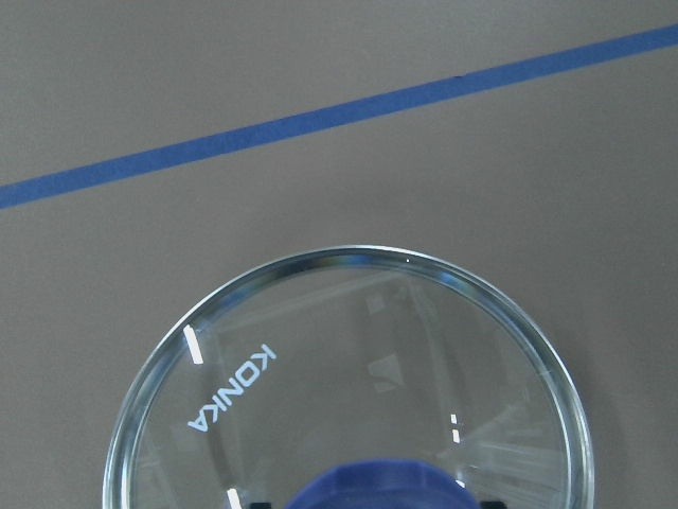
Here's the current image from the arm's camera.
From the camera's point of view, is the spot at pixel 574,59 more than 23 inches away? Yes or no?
No

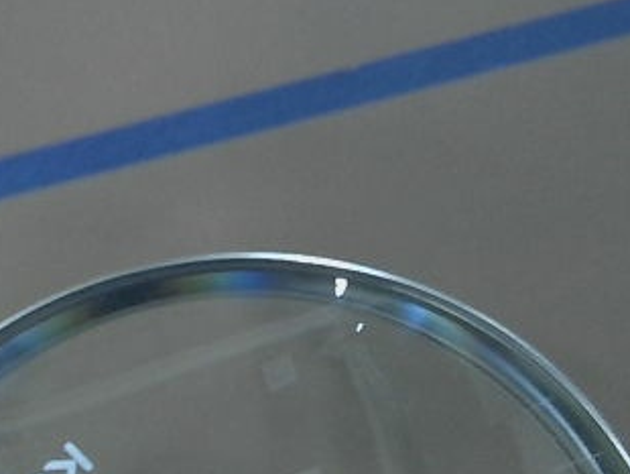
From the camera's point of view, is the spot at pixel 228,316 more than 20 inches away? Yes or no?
No

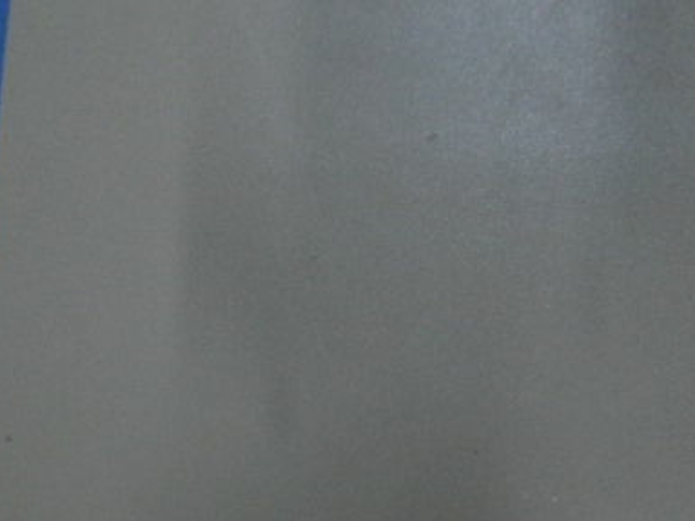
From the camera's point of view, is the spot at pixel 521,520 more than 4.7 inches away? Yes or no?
Yes

